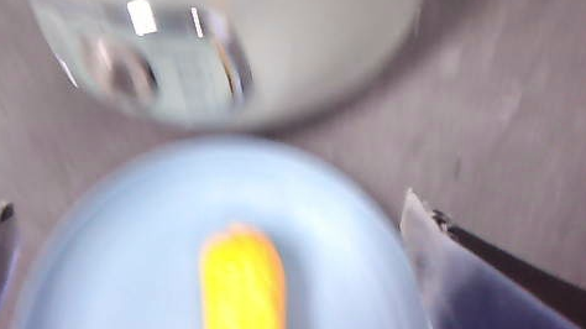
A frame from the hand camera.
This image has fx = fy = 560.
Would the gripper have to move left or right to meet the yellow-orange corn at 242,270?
right
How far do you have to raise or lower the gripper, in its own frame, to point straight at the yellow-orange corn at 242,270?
down: 9.0 centimetres
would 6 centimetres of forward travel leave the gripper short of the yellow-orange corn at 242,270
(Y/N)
Y
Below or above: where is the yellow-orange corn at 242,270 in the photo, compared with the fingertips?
below
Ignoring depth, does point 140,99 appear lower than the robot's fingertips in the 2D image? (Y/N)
N
